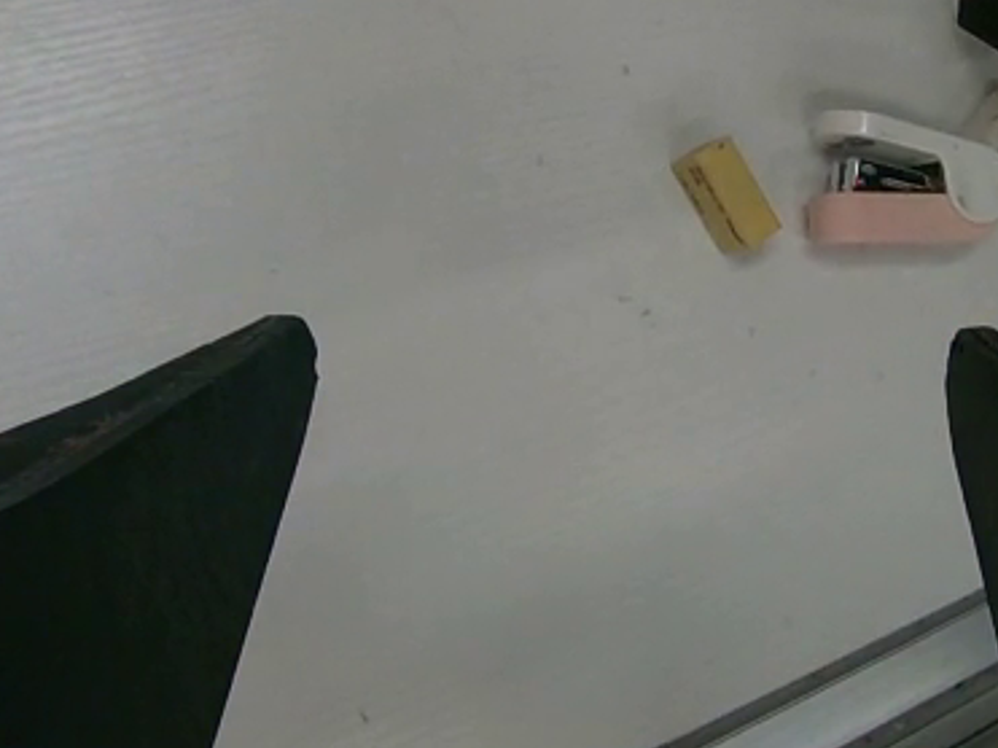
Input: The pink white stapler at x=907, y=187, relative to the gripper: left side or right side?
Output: right
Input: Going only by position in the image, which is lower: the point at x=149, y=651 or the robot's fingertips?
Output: the point at x=149, y=651
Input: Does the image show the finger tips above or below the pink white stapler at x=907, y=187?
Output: below
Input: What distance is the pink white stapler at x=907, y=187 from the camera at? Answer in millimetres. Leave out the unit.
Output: 329
